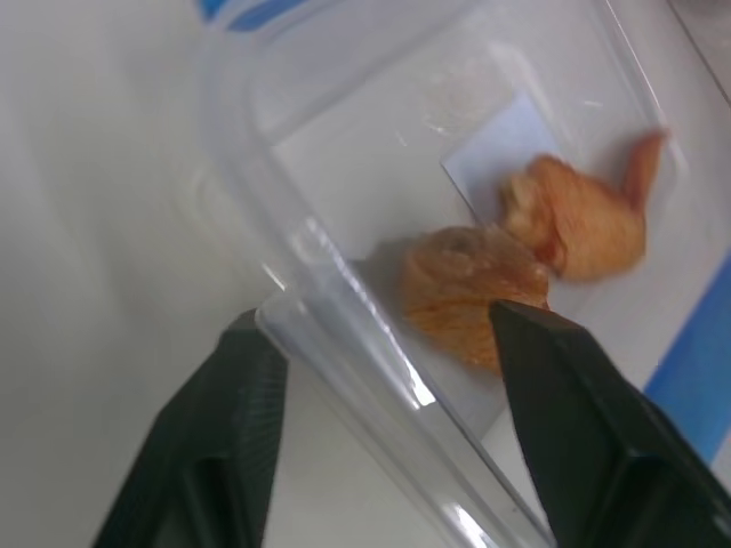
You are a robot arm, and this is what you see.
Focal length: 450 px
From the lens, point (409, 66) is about 14.9 cm away.
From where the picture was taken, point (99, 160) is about 10.0 cm away.
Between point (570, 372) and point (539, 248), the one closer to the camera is point (570, 372).
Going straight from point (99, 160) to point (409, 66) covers 9.9 cm.
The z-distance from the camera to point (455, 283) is 12.6 cm.
